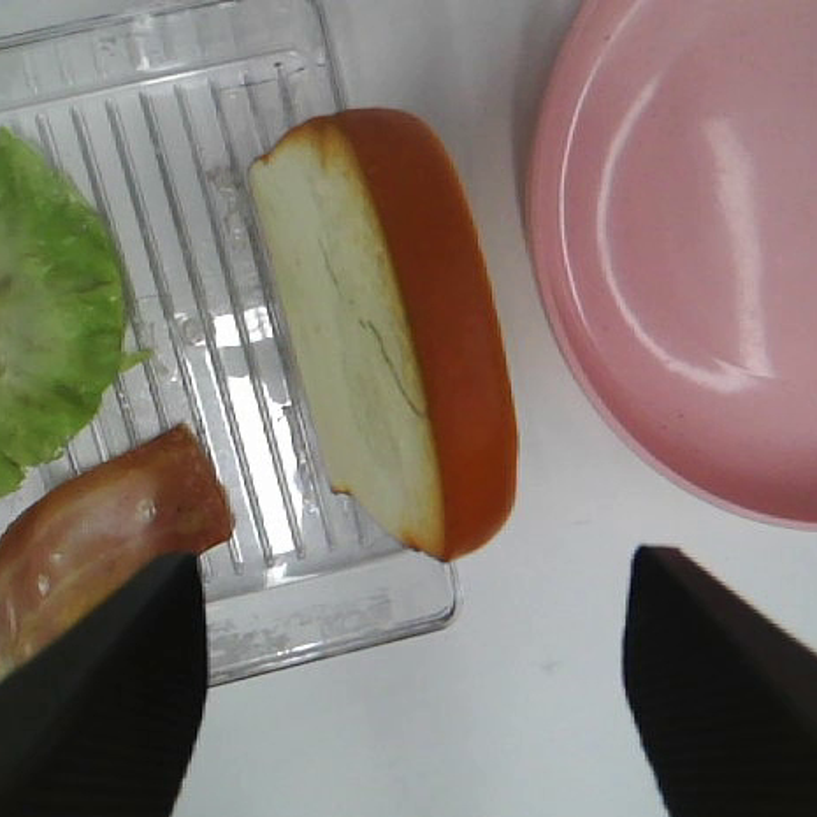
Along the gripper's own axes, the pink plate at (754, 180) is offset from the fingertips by 0.118 m to the right, 0.032 m up and 0.197 m forward.
